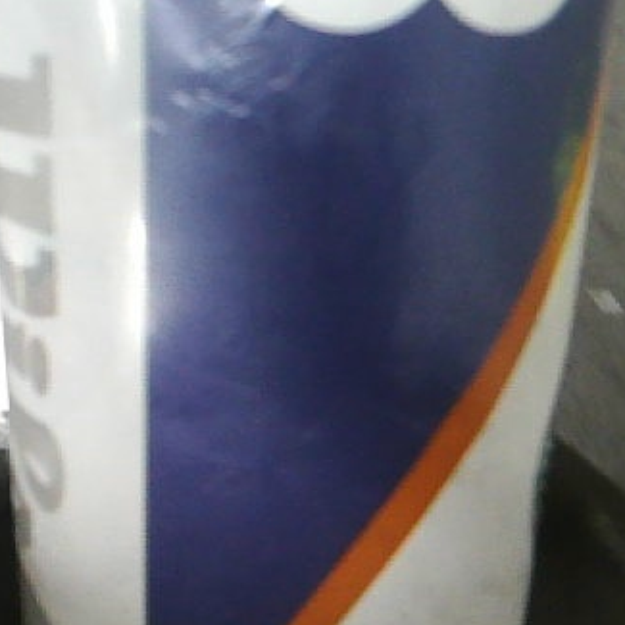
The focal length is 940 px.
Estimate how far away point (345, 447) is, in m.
0.083
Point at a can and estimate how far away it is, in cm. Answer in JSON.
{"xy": [291, 45], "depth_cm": 7.1}
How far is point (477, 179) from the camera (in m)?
0.078
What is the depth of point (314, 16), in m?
0.070
